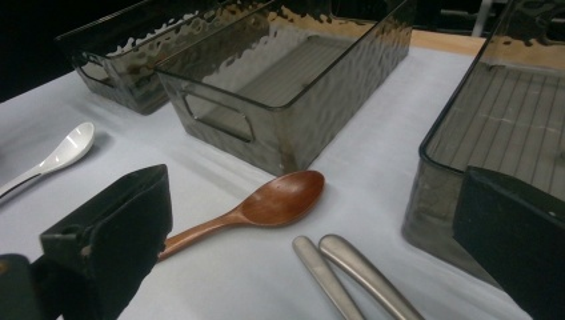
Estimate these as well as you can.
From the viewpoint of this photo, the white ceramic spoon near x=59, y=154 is 304 millimeters away.
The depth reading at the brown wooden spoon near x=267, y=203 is 217 millimeters.
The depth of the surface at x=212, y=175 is 263 millimeters.
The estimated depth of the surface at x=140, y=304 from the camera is 188 millimeters.
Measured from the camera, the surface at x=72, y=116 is 377 millimeters away.
